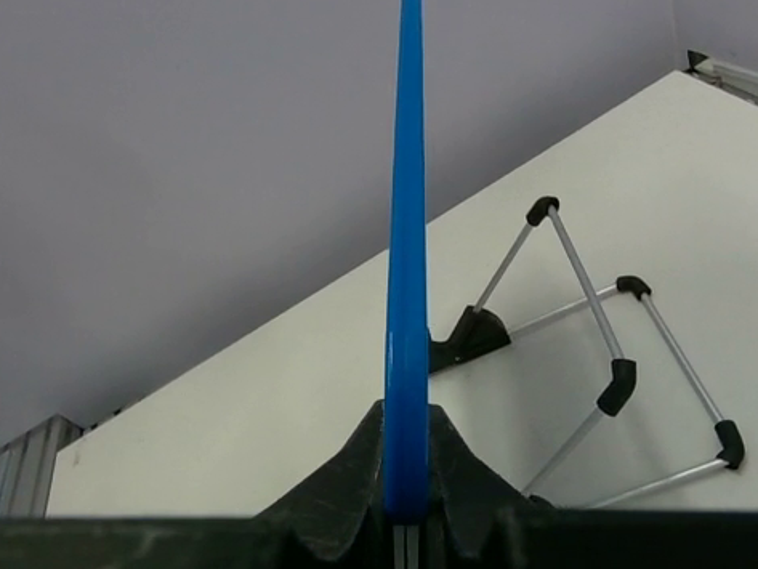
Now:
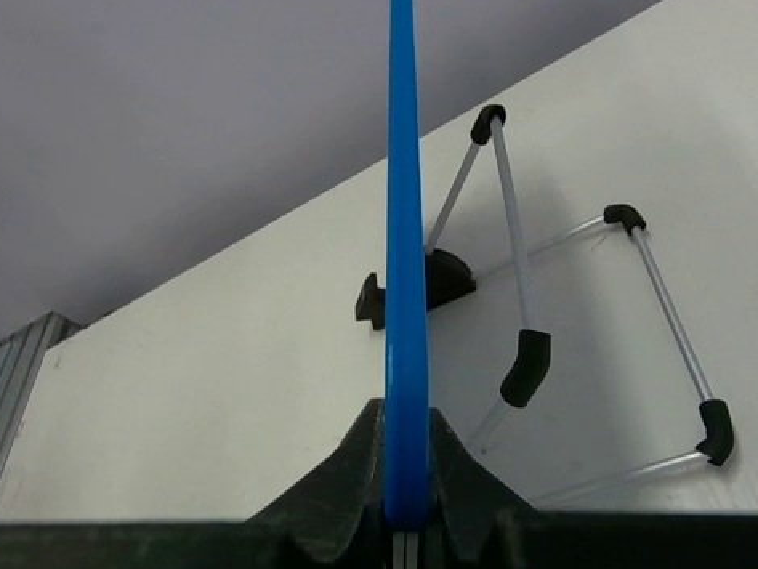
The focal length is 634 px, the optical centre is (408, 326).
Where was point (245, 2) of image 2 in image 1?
[279, 127]
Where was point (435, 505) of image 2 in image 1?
on the gripper
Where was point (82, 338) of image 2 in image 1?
[101, 433]
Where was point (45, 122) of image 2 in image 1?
[86, 231]
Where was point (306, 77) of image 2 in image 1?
[323, 188]
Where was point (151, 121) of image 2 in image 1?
[184, 227]
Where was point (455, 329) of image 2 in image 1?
[508, 374]
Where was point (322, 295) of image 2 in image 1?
[370, 365]
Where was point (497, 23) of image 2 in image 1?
[478, 142]
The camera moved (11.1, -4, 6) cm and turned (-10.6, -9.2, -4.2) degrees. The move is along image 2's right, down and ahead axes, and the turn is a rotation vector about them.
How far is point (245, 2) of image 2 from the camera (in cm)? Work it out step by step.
In image 1: (279, 127)
Lens distortion: small
Corrected for the turn = (279, 127) rotated by (10.6, 9.2, 4.2) degrees = (397, -12)
Shift in x = 397 - 245 = 152 px
Pixels from centre = 397 - 408 = -11 px
Depth = (focal length · move right - pixels from centre · move ahead) / shift = (634 · 11.1 - (-11) · 6) / 152 = (7037.4 - (-66)) / 152 = 7103.4 / 152 = 46.7 cm
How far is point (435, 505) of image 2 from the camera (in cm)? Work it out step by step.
In image 1: it moves with the camera, so can't triangulate
Depth ≈ 8.6 cm
